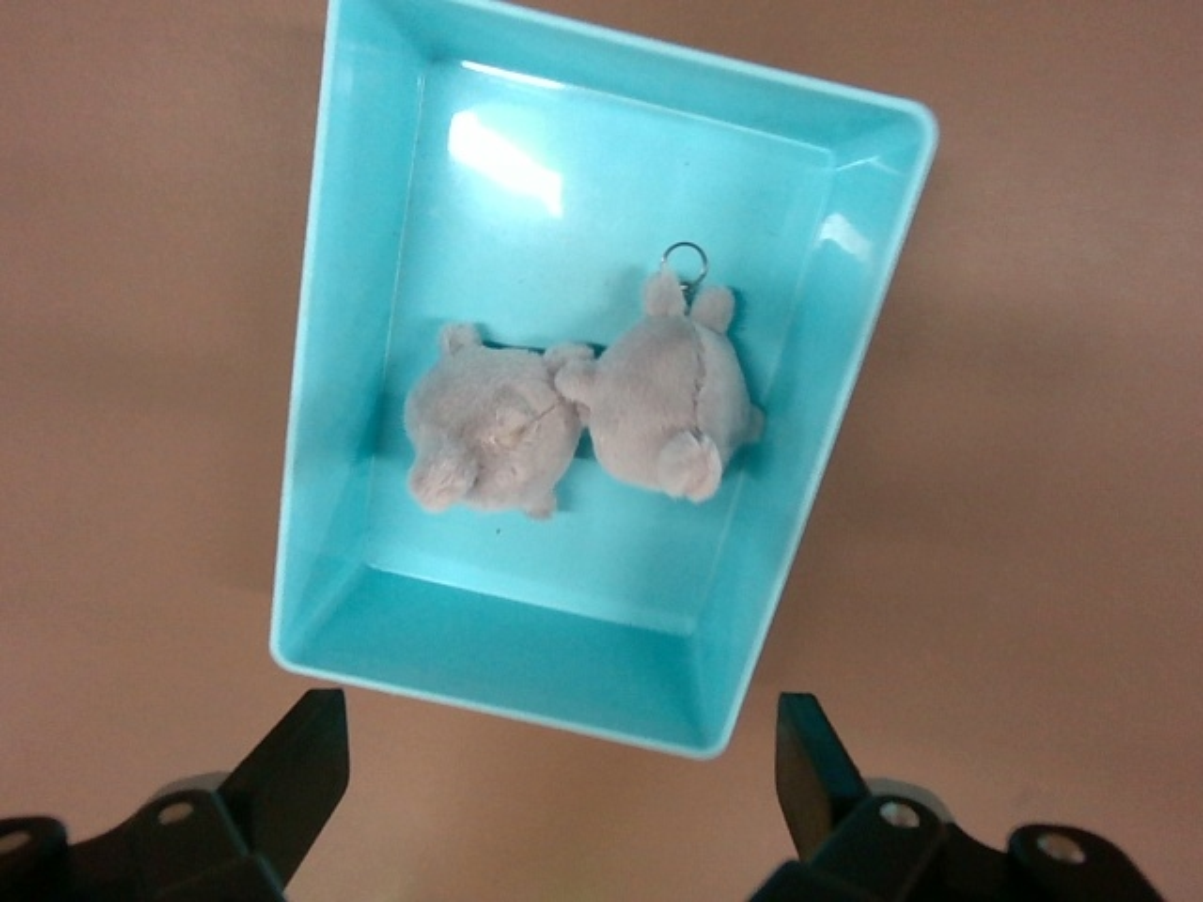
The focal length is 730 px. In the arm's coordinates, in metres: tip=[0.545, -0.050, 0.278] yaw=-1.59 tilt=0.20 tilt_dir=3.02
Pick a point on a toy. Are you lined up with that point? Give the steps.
Toy: pixel (574, 403)
Spot straight below the gripper: (596, 457)
Offset right in the picture ≈ -0.011 m
Offset up in the picture ≈ 0.025 m
Picture right, in the arm's axes = (cos(yaw), sin(yaw)) = (cos(-1.59), sin(-1.59)) = (-0.019, -1.000)
Picture up, in the arm's axes = (-sin(yaw), cos(yaw)) = (1.000, -0.019)
Move = offset right × picture right + offset up × picture up = -0.011 × (-0.019, -1.000) + 0.025 × (1.000, -0.019) = (0.025, 0.011) m
New position = tip + move = (0.545, -0.050) + (0.025, 0.011) = (0.570, -0.039) m
Distance to move = √(0.025² + 0.011²) = 0.027 m
Lined up (within 0.02 m)? 0.027 ≥ 0.02, so no
